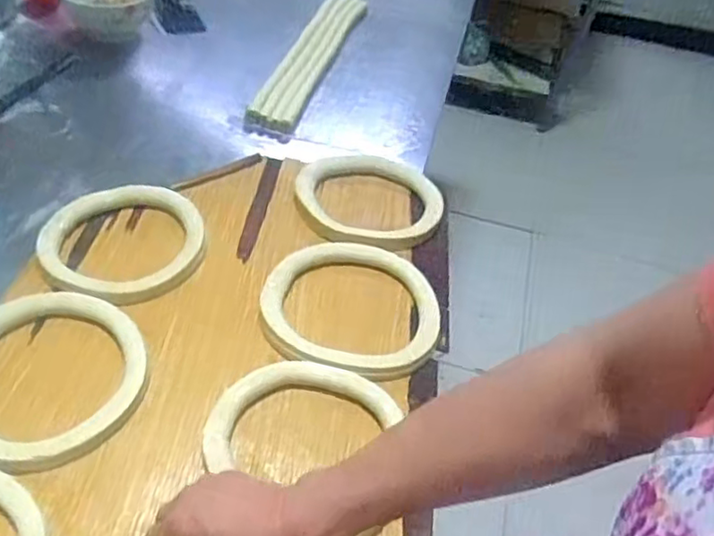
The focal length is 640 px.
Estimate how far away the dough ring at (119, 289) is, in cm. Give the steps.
Endpoints: (35, 244), (205, 244)
Real span: about 18.6 cm
Apparent span = 205 - 35 = 170 px
Depth = focal length * real span / apparent span = 640 * 18.6 / 170 = 70.0 cm
